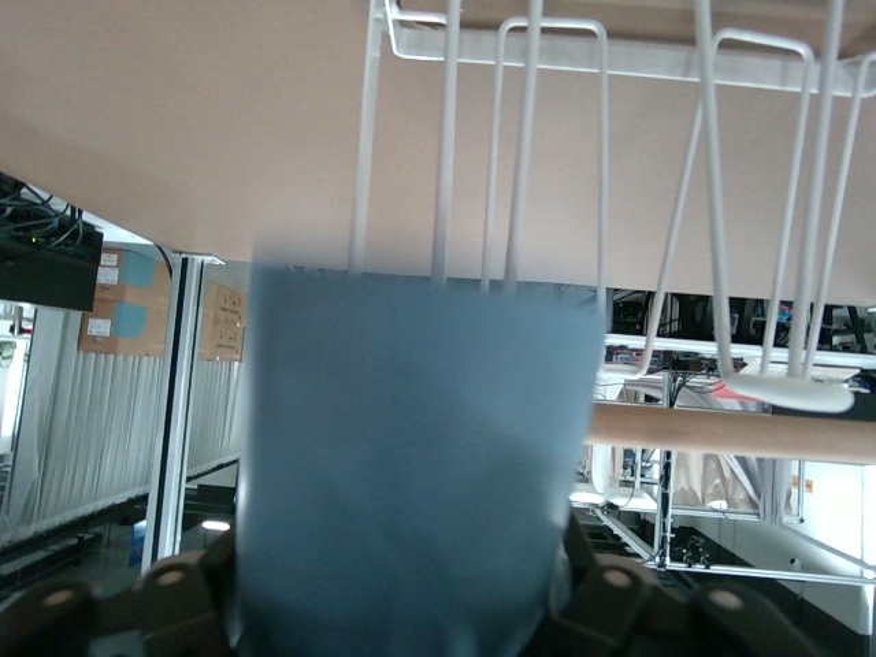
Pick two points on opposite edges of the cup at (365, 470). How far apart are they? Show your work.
Physical span ≈ 6.3 cm
Endpoints: (241, 459), (572, 489)
Span in the image = √((572 − 241)² + (489 − 459)²) = 332 px
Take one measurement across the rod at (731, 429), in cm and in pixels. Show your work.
Physical span ≈ 1.3 cm
Endpoints: (730, 454), (733, 413)
Span in the image = √((733 − 730)² + (454 − 413)²) = 41 px
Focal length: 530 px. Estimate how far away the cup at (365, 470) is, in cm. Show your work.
Depth = focal length × physical span ÷ span in the image = 530 × 6.3 ÷ 332 = 10.1 cm
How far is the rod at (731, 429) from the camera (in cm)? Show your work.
Depth = focal length × physical span ÷ span in the image = 530 × 1.3 ÷ 41 = 16.8 cm
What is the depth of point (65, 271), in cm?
72.7
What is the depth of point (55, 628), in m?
0.092
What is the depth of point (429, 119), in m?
0.335
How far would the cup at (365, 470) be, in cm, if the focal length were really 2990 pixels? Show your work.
Depth = focal length × physical span ÷ span in the image = 2990 × 6.3 ÷ 332 = 56.7 cm
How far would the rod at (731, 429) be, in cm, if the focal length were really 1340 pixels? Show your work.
Depth = focal length × physical span ÷ span in the image = 1340 × 1.3 ÷ 41 = 42.5 cm
